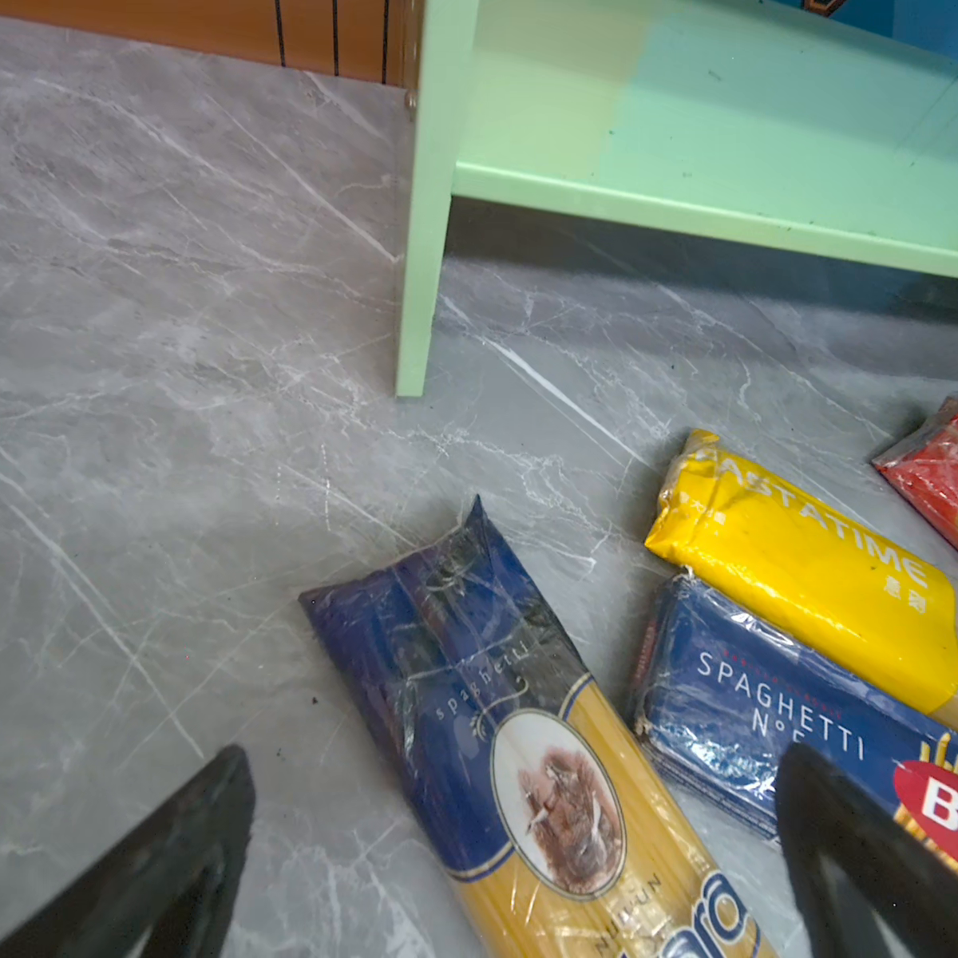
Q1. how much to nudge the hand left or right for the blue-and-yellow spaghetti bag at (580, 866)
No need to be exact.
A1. I'd say 2 cm right.

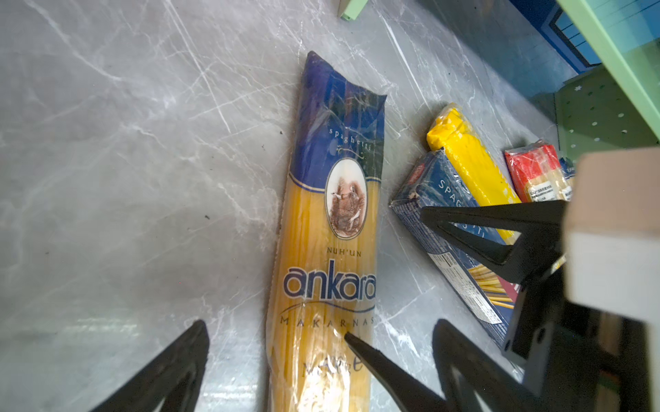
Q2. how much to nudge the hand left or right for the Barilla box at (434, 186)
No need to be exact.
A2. I'd say 10 cm right.

